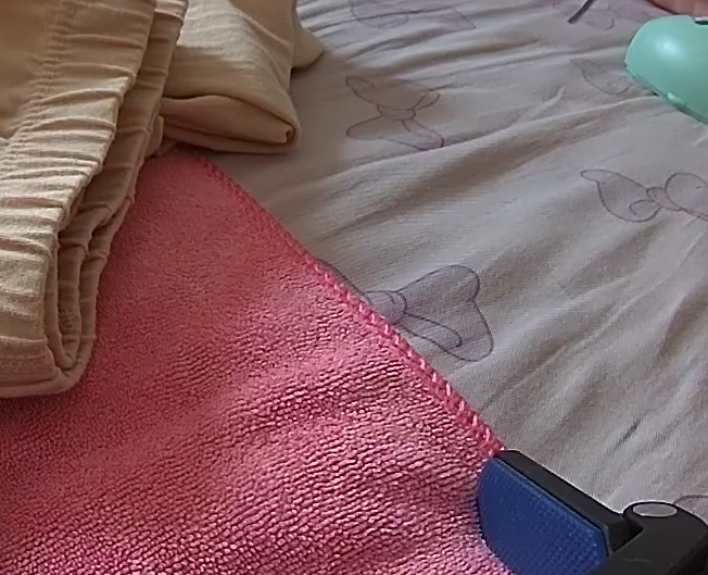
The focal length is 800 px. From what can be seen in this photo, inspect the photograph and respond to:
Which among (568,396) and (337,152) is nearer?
(568,396)

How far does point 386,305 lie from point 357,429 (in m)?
0.04

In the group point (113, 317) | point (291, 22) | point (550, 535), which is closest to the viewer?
point (550, 535)

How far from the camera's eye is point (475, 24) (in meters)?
0.35

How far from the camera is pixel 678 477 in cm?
15.8

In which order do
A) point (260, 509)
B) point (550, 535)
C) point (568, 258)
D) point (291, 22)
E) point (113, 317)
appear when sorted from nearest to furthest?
point (550, 535)
point (260, 509)
point (113, 317)
point (568, 258)
point (291, 22)

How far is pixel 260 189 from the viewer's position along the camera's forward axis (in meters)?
0.22

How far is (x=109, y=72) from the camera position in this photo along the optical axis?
0.19m

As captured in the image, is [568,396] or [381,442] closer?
[381,442]

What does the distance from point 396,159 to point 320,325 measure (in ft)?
0.28

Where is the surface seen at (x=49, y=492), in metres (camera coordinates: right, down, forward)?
(-0.052, 0.036, 0.132)

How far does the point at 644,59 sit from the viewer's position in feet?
1.08

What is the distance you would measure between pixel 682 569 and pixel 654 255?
0.15m

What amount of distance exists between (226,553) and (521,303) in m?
0.10

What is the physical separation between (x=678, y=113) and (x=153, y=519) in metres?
0.27

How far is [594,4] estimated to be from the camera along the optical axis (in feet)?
1.32

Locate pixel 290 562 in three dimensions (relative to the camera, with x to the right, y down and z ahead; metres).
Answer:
(-0.010, 0.046, 0.130)

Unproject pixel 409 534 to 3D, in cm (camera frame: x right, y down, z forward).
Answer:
(1.1, 4.3, 13.7)

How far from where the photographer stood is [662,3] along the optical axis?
414 mm

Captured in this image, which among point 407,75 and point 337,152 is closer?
point 337,152

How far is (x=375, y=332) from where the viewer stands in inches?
6.94

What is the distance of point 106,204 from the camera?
0.554 feet

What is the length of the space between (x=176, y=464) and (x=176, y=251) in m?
0.06
